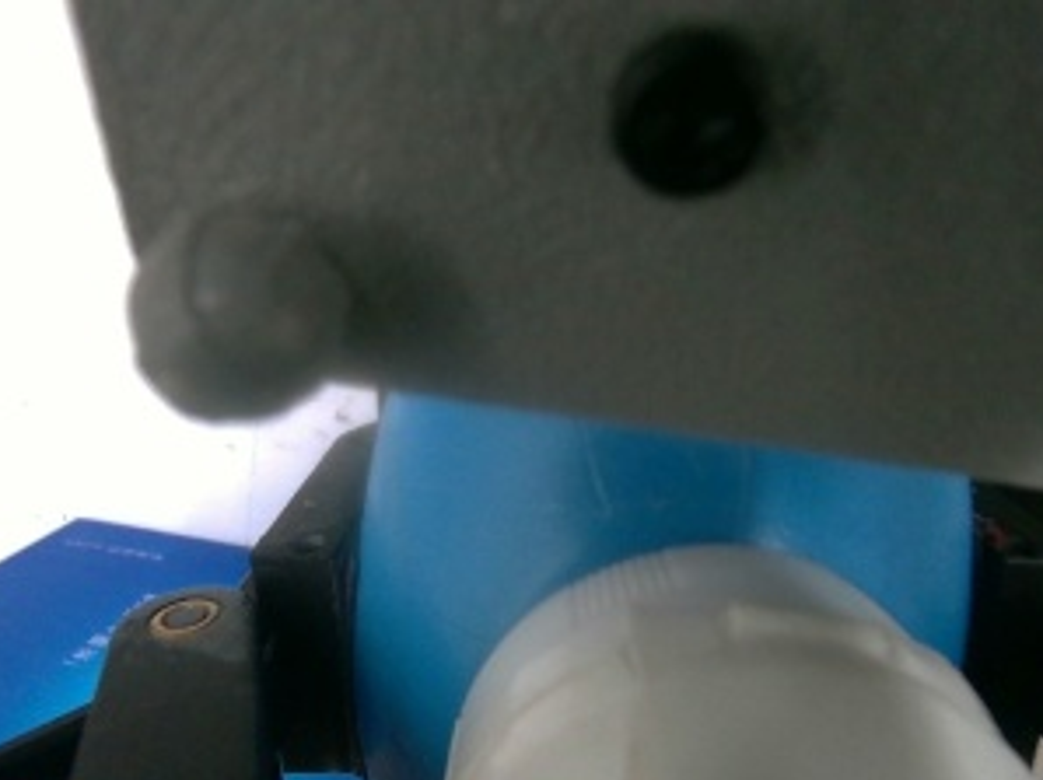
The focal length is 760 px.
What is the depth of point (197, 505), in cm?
37.8
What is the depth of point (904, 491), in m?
0.07
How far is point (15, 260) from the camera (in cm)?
34.8
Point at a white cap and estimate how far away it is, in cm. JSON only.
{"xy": [733, 701], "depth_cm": 4.8}
